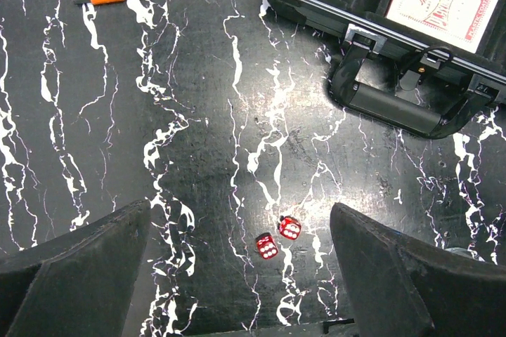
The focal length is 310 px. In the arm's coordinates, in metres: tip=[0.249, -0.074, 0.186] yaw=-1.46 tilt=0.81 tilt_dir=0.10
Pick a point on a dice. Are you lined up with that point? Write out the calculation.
Dice: pixel (265, 240)
Going straight down, the gripper lands at: (238, 178)
Error right in the image ≈ 0.027 m
Error up in the image ≈ -0.064 m
Image right, in the arm's axes = (cos(yaw), sin(yaw)) = (cos(-1.46), sin(-1.46)) = (0.111, -0.994)
Image up, in the arm's axes = (-sin(yaw), cos(yaw)) = (0.994, 0.111)
Move = error right * image right + error up * image up = 0.027 * (0.111, -0.994) + (-0.064) * (0.994, 0.111) = (-0.061, -0.034) m
Target = tip + move = (0.249, -0.074) + (-0.061, -0.034) = (0.188, -0.108) m
Length of the move = sqrt((-0.061)^2 + (-0.034)^2) = 0.070 m
Lined up (within 0.02 m)? 0.070 >= 0.02, so no
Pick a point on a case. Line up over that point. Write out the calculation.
Case: pixel (490, 77)
Going straight down, the gripper lands at: (238, 178)
Error right in the image ≈ 0.220 m
Error up in the image ≈ 0.093 m
Image right, in the arm's axes = (cos(yaw), sin(yaw)) = (cos(-1.46), sin(-1.46)) = (0.111, -0.994)
Image up, in the arm's axes = (-sin(yaw), cos(yaw)) = (0.994, 0.111)
Move = error right * image right + error up * image up = 0.220 * (0.111, -0.994) + 0.093 * (0.994, 0.111) = (0.117, -0.208) m
Target = tip + move = (0.249, -0.074) + (0.117, -0.208) = (0.366, -0.282) m
Length of the move = sqrt(0.117^2 + (-0.208)^2) = 0.239 m
Already lined up (within 0.02 m)? 0.239 >= 0.02, so no
